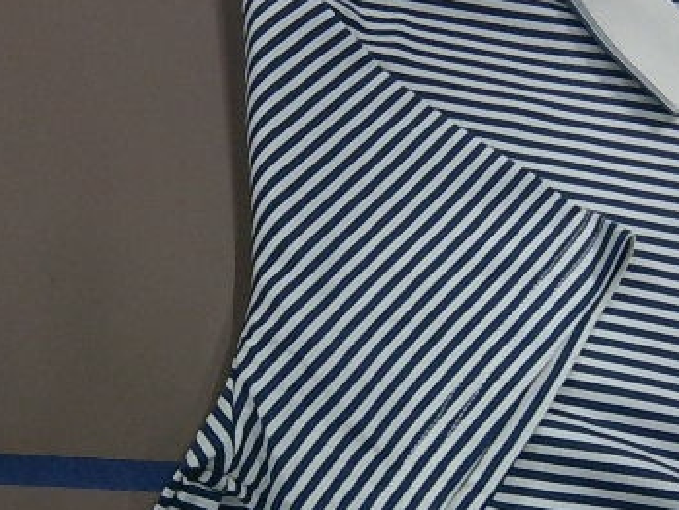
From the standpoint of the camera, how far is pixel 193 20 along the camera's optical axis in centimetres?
36.1

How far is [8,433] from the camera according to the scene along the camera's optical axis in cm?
29.3

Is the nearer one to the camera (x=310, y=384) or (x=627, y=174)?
(x=310, y=384)

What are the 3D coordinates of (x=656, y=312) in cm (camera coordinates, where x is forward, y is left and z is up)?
(33.5, -11.7, -2.1)

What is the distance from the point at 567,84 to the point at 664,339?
0.366 feet

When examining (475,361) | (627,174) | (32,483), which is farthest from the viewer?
(627,174)

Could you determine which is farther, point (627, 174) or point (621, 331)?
point (627, 174)

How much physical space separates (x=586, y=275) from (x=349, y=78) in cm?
11.6

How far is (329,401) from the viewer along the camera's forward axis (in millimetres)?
301

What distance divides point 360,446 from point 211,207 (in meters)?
0.10

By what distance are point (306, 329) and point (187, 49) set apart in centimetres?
12.3

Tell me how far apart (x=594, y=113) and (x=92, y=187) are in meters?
0.20

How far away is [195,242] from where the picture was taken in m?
0.33

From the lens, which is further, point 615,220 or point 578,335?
point 615,220

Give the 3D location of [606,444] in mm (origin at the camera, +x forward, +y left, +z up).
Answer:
(308, -92, -65)

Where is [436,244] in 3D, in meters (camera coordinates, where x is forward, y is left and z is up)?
(0.332, -0.035, 0.004)

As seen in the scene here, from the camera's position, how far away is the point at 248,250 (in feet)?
1.08

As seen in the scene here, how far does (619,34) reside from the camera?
37.9 centimetres

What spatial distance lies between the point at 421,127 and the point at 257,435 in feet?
0.44

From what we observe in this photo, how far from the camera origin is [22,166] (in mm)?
328

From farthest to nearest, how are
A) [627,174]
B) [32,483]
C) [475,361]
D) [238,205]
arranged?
[627,174]
[238,205]
[475,361]
[32,483]

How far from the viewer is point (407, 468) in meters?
0.30

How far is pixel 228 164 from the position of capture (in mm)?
340
